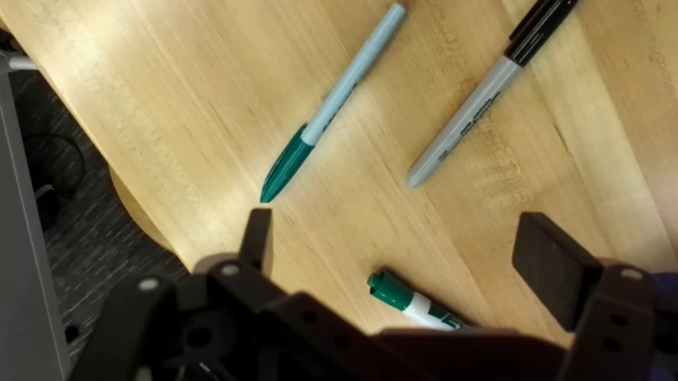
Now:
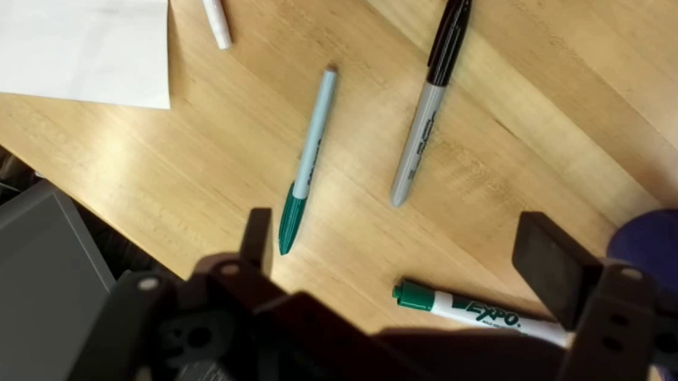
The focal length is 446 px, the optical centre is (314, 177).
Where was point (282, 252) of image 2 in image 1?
[262, 200]
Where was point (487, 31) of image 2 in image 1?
[589, 21]
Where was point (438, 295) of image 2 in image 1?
[416, 296]
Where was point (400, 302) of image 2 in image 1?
[374, 292]
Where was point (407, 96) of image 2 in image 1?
[471, 66]
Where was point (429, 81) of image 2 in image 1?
[507, 55]
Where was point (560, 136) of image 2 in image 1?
[613, 164]
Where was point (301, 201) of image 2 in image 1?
[308, 148]
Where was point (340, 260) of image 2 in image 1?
[322, 229]
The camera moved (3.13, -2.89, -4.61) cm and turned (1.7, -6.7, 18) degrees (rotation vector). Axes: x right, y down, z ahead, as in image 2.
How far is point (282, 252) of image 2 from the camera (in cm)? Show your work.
Same point in image 1: (262, 200)
Lens distortion: small
Corrected for the turn = (262, 200) rotated by (-1.7, 6.7, -18) degrees = (325, 220)
Disparity in x = 325 - 282 = 43 px
Pixels from centre = 325 - 314 = 11 px
Depth = (focal length × move right - pixels from centre × move ahead) / disparity = (446 × 3.13 - 11 × (-4.61)) / 43 = (1395.98 - (-50.71)) / 43 = 1446.69 / 43 = 33.6 cm
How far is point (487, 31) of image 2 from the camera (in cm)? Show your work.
Same point in image 1: (589, 21)
Lens distortion: small
Corrected for the turn = (589, 21) rotated by (-1.7, 6.7, -18) degrees = (596, -66)
Disparity in x = 596 - 487 = 109 px
Pixels from centre = 596 - 314 = 282 px
Depth = (focal length × move right - pixels from centre × move ahead) / disparity = (446 × 3.13 - 282 × (-4.61)) / 109 = (1395.98 - (-1300.02)) / 109 = 2696 / 109 = 24.7 cm
